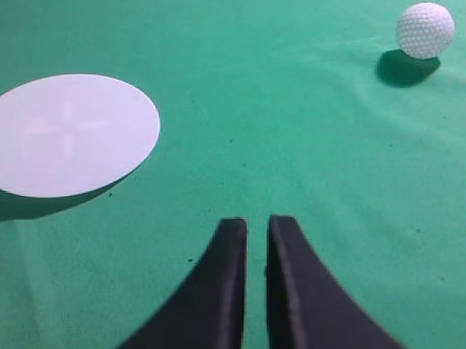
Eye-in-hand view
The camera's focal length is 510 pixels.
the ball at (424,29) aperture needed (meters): 0.038
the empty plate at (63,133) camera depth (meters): 0.341
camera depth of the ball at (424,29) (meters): 0.356
